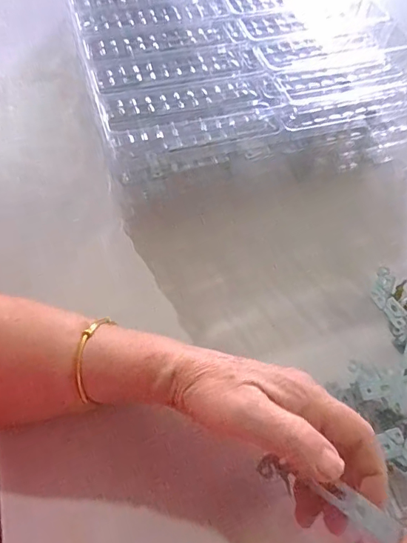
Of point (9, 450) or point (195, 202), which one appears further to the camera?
point (195, 202)

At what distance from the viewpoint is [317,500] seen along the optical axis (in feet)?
1.004

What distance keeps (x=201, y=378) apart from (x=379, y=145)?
1.135 ft

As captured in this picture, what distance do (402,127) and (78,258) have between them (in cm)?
37.3

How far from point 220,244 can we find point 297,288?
0.088 m

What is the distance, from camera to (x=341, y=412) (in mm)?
279

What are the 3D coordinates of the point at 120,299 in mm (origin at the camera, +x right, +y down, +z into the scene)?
(-82, 27, 444)

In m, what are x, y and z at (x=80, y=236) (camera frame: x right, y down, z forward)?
(-0.129, -0.037, 0.470)

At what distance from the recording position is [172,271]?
1.456 ft

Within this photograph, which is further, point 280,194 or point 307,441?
point 280,194

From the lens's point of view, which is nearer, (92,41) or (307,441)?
(307,441)

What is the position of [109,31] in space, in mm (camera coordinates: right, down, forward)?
(-110, -280, 510)

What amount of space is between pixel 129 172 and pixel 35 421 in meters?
0.232

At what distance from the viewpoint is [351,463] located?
0.912ft

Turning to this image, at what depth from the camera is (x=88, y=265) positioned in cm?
46.3

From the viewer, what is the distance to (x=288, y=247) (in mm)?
456

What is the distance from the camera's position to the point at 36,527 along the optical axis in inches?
13.22

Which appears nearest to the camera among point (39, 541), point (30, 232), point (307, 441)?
point (307, 441)

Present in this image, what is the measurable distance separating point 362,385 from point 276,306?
0.104m

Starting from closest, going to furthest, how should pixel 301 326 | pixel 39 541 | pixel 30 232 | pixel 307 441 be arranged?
1. pixel 307 441
2. pixel 39 541
3. pixel 301 326
4. pixel 30 232

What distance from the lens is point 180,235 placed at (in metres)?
0.453

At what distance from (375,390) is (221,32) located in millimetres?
418

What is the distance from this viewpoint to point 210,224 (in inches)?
17.98
